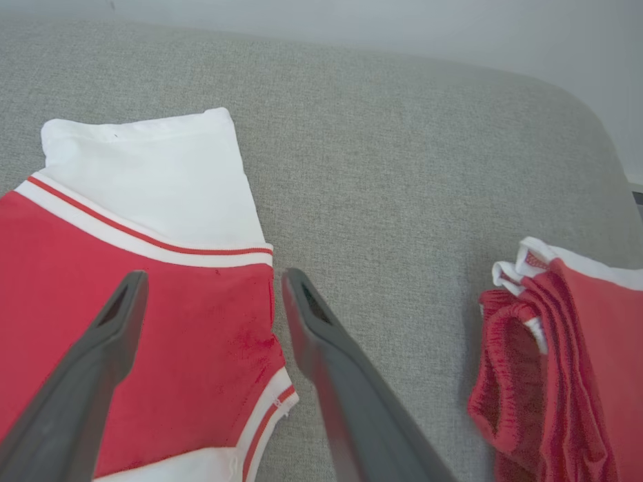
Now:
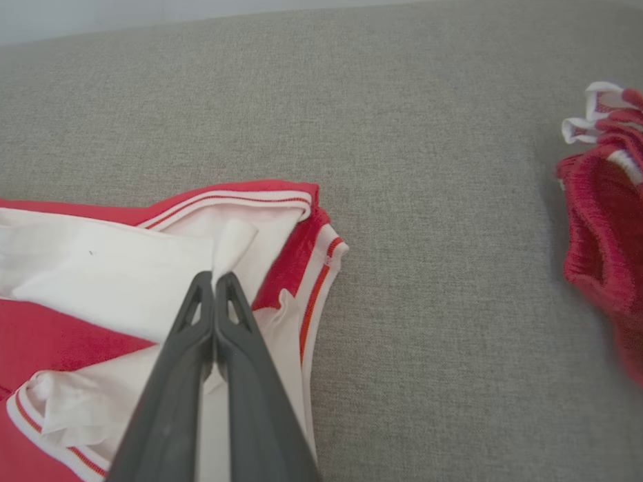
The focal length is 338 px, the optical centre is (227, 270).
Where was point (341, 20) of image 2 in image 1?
[310, 72]
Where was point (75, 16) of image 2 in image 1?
out of view
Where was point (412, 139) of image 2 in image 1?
[360, 243]
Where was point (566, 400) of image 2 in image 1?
out of view
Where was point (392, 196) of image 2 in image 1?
[334, 308]
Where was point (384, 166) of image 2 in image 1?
[331, 272]
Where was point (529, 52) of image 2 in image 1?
[480, 148]
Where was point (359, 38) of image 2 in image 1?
[325, 103]
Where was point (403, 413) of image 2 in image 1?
out of view
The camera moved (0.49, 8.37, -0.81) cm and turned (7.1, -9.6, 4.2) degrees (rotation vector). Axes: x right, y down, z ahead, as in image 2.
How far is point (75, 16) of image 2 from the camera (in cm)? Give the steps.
Match in image 1: out of view, so can't triangulate
Depth by eye: about 49.3 cm
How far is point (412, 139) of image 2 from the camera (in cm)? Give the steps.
Match in image 1: (360, 243)
Lens distortion: small
Without the rotation = (360, 243) rotated by (-7.1, 9.6, -4.2) degrees = (429, 272)
Parallax in y = 272 - 139 = 133 px
Pixels from centre = 272 - 270 = 2 px
Depth = (focal length * move down - pixels from centre * move ahead) / parallax = (338 * 8.37 - 2 * (-0.81)) / 133 = (2829.06 - (-1.62)) / 133 = 2830.68 / 133 = 21.3 cm
